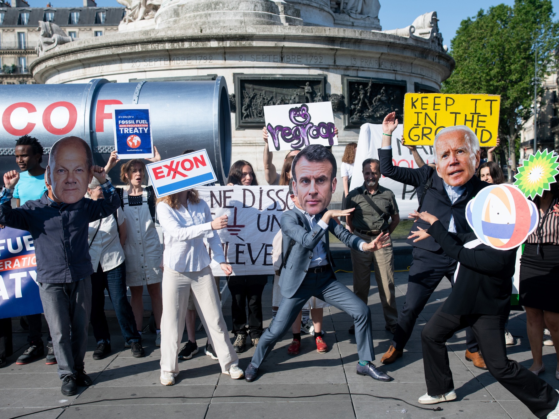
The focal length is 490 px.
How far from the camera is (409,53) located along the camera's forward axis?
1257cm

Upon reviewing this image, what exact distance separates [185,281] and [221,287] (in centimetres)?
303

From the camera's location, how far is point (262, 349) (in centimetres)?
415

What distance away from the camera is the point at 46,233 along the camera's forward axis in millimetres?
4036

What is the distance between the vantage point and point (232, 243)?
18.3 feet

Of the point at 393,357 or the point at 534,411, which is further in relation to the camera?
the point at 393,357

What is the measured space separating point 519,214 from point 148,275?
3.50 m

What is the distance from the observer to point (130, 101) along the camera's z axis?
646cm

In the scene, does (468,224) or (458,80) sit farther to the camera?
(458,80)

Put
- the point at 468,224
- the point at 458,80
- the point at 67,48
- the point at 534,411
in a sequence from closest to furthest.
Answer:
the point at 534,411
the point at 468,224
the point at 67,48
the point at 458,80

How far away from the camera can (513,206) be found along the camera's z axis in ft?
10.5

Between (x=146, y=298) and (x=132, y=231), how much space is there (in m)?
2.07

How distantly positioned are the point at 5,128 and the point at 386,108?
846 centimetres

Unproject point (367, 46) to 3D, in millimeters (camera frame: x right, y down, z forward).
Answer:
(2094, -3890, 11756)

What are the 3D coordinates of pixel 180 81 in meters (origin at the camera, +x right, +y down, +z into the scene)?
(-1.38, -1.79, 6.93)

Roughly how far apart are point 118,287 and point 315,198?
2.22 m

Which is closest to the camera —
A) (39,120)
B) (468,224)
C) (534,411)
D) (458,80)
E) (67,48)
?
(534,411)

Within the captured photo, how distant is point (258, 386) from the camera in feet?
13.1

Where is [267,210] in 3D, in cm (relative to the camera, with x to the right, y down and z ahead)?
(-14, 1, 564)

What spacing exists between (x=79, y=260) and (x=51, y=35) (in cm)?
1175

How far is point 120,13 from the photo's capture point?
2571 inches

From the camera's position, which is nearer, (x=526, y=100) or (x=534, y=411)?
(x=534, y=411)

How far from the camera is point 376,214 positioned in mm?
5179
